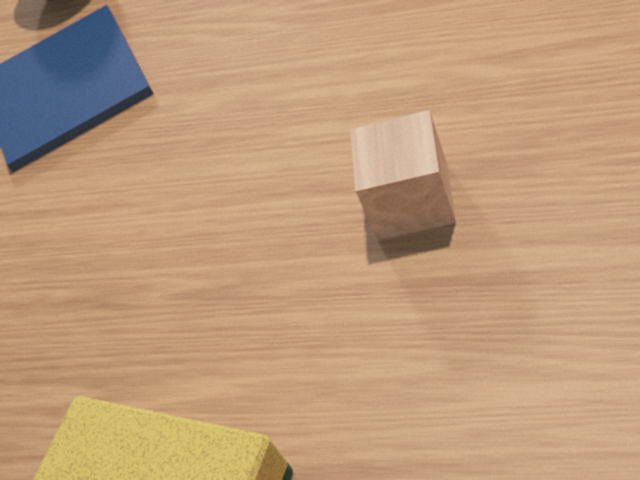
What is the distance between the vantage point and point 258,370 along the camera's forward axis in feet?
1.451

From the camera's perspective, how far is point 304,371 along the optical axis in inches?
17.12

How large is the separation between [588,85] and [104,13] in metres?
0.294

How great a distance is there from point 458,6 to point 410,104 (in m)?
0.068

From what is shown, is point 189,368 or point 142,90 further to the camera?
point 142,90

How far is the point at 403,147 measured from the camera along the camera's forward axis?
0.443 meters

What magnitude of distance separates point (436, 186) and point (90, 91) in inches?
9.21

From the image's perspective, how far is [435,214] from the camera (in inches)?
17.76

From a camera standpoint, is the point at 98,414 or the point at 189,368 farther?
the point at 189,368

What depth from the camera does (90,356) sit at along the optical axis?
47.5 centimetres

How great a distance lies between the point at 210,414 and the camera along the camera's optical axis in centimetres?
43.7

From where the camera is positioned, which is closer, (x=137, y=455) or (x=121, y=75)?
(x=137, y=455)

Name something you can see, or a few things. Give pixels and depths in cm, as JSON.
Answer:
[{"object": "tile", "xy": [66, 87], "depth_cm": 58.7}]

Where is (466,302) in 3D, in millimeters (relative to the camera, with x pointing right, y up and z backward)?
(60, -26, -431)

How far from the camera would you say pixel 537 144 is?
468mm

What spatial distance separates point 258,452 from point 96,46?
30.8 cm

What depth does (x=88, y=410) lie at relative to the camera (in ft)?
1.372

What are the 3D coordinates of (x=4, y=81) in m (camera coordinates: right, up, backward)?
(-0.184, 0.092, -0.609)
